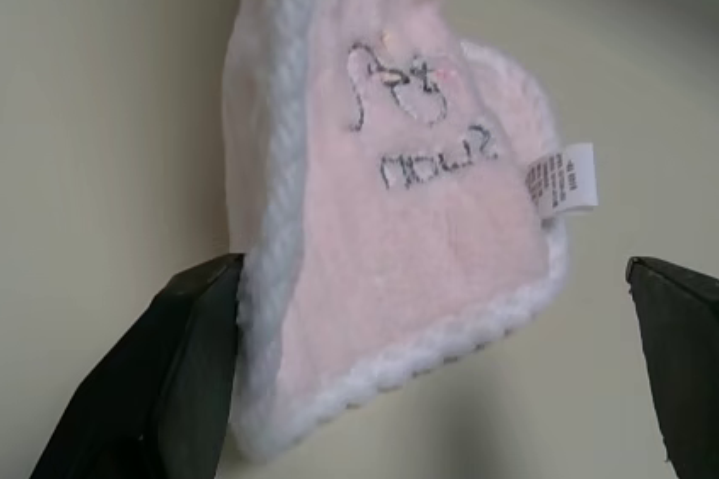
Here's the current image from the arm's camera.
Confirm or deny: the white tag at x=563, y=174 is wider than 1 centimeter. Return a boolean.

True

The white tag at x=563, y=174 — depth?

21.5 centimeters.

